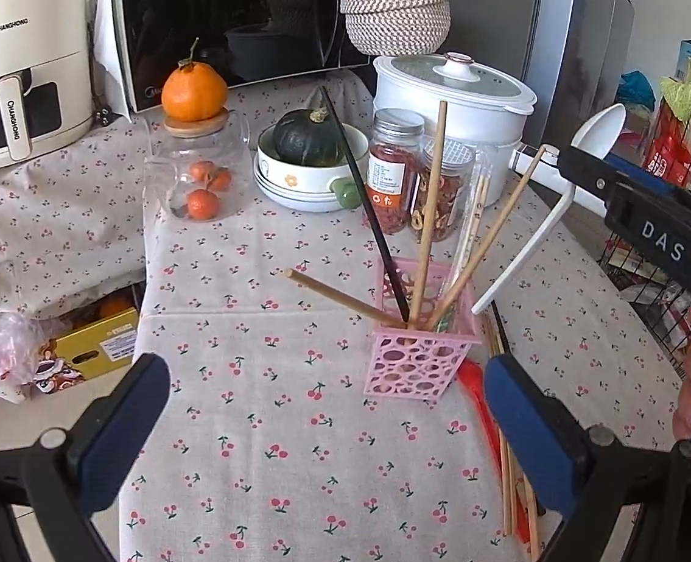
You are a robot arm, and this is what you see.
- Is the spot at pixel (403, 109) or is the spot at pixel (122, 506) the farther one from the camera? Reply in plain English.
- It's the spot at pixel (403, 109).
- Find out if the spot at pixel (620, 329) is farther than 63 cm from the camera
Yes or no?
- no
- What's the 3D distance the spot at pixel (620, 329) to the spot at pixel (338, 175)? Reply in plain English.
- Approximately 40.8 cm.
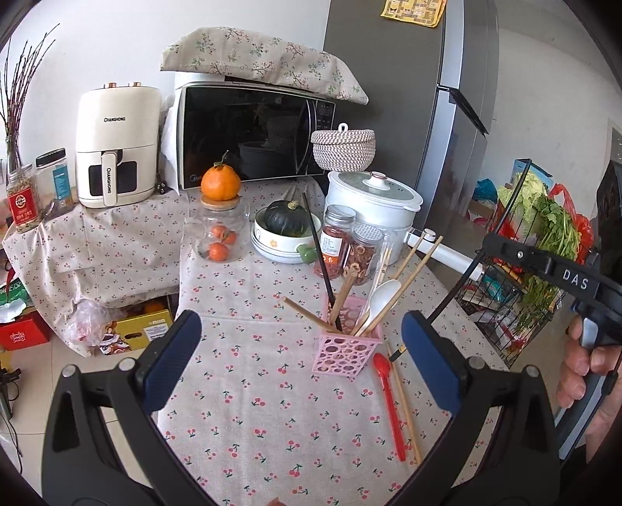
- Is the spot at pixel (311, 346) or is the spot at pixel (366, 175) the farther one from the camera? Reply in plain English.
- It's the spot at pixel (366, 175).
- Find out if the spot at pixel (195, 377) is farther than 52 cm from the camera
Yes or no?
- no
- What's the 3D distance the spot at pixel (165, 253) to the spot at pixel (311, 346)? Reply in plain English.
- Approximately 45.1 cm.
